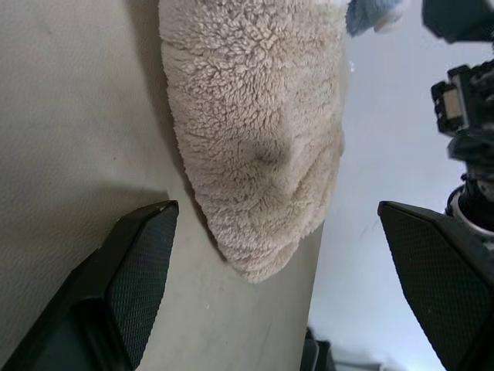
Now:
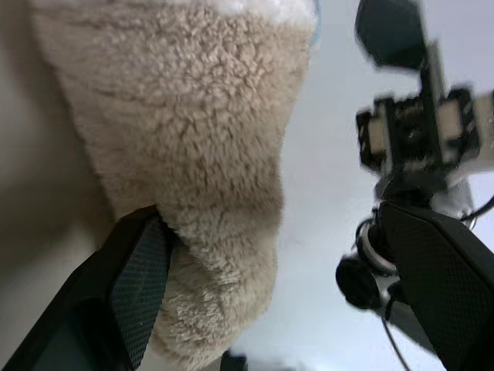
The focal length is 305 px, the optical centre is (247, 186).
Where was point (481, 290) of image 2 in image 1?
on the gripper
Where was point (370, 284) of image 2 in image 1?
hidden
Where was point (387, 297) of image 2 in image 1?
hidden
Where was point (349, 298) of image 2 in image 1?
hidden
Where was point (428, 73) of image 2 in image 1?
out of view
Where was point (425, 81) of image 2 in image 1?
out of view
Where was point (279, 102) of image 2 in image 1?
moved
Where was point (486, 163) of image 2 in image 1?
out of view
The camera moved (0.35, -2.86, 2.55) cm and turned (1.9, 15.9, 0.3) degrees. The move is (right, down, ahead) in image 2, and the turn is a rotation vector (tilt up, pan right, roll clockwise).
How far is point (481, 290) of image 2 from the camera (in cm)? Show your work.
In image 1: it moves with the camera, so can't triangulate
Depth by eye ≈ 5.9 cm
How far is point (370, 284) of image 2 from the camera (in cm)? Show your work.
In image 1: hidden, so can't triangulate
Depth by eye ≈ 33.0 cm
